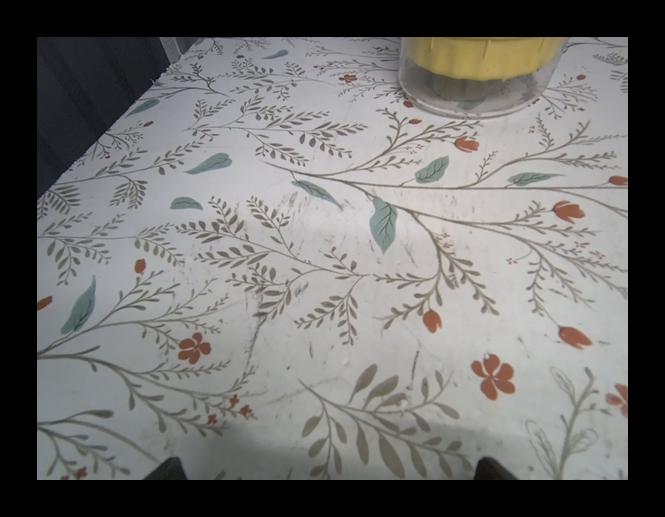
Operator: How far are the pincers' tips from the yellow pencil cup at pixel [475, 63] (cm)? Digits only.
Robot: 22.5
